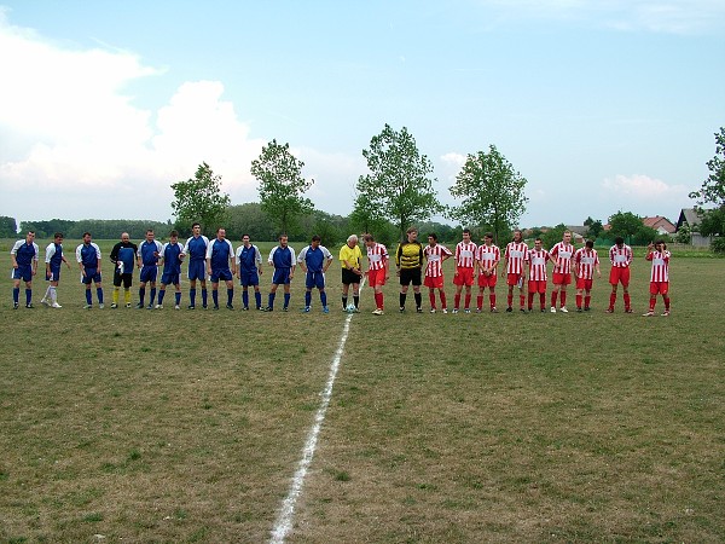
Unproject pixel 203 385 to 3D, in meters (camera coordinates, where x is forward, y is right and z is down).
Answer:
(9.70, -2.04, 1.45)

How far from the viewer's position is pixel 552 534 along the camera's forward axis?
16.8ft

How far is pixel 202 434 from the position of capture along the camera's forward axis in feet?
24.5

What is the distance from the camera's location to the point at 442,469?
6.40 metres

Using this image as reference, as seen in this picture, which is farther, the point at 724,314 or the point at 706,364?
the point at 724,314

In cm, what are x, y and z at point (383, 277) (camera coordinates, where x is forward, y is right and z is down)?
(1705, 48, 12)

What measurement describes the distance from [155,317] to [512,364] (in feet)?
27.5

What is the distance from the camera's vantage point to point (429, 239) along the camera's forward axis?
55.4 feet

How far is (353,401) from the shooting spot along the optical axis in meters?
8.75

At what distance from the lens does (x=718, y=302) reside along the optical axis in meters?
20.5

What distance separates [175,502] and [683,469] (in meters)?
4.16

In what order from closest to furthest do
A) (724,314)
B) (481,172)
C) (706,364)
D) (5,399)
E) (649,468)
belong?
(649,468), (5,399), (706,364), (724,314), (481,172)

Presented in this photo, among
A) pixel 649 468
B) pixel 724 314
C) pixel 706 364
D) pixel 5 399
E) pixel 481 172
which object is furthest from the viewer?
pixel 481 172

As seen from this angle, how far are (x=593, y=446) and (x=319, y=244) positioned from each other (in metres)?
11.2

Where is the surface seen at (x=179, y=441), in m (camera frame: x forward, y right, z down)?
(7.23, -1.75, 1.63)

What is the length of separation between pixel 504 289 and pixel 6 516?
68.1 ft

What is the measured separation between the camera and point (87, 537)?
16.6 feet

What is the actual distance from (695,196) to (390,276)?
54.5 m

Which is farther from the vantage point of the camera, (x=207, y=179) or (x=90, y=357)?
(x=207, y=179)

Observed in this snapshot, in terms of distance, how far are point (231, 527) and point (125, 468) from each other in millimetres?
1692

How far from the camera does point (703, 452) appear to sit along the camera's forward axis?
22.4 feet

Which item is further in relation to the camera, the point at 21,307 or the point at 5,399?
the point at 21,307

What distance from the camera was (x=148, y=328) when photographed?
48.0 ft
